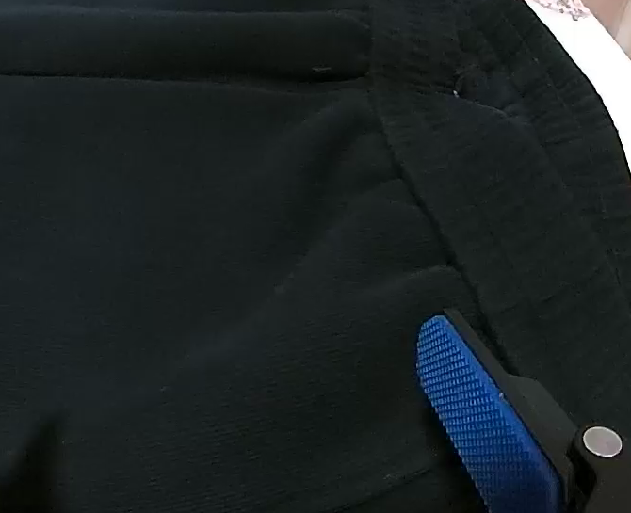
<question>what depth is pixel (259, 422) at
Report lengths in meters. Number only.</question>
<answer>0.145</answer>
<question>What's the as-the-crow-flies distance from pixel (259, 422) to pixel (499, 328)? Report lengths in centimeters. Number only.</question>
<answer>7.1</answer>
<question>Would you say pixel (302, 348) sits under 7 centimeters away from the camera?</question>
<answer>No.</answer>
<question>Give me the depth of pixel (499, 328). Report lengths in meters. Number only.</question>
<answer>0.161</answer>
